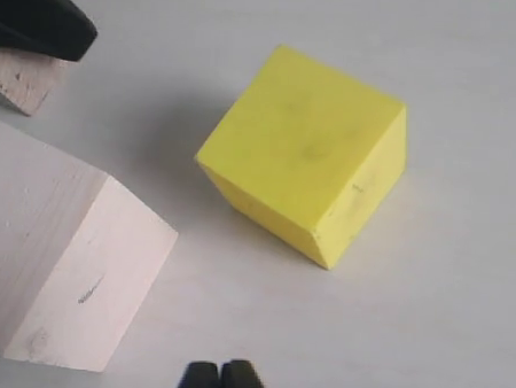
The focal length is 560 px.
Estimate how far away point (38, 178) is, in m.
0.230
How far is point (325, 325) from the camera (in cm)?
25.7
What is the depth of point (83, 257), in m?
0.231
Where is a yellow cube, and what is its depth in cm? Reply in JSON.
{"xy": [304, 154], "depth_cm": 21.7}
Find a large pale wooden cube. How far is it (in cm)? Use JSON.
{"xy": [22, 242], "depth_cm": 22.3}
